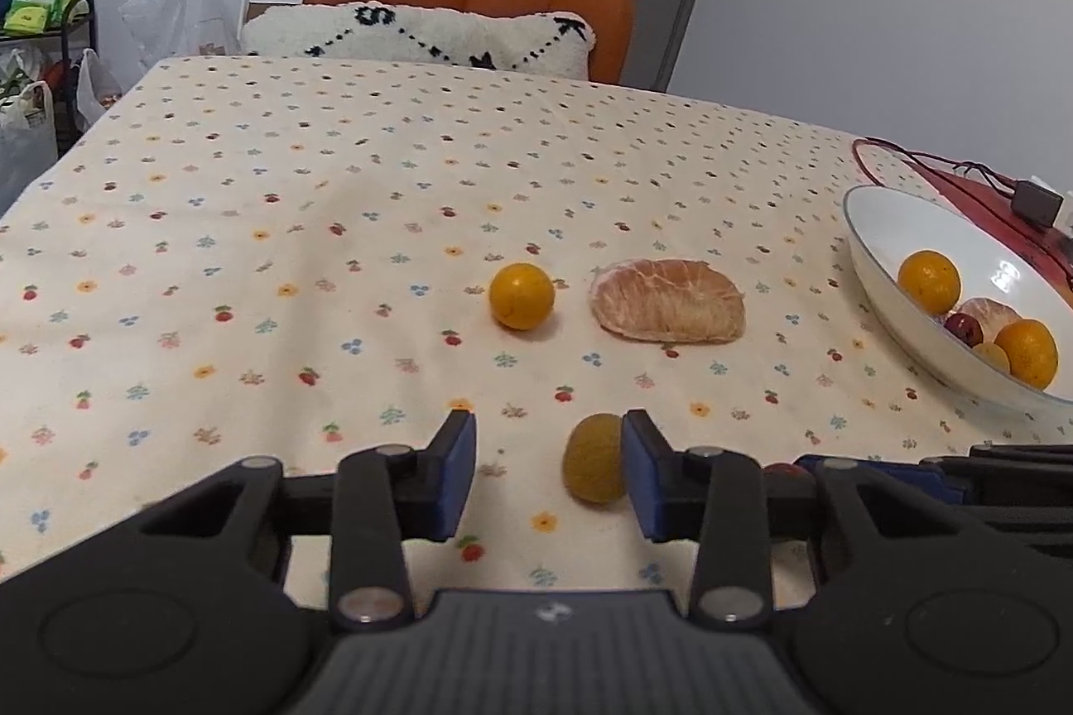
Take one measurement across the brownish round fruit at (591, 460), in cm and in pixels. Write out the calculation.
Real size ≈ 2.8 cm
Opposite edges: (589, 415), (594, 507)
Size in pixels = √((594 - 589)² + (507 - 415)²) = 92 px
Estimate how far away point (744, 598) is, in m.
0.060
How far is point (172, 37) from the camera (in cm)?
126.6
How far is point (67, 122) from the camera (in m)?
1.301
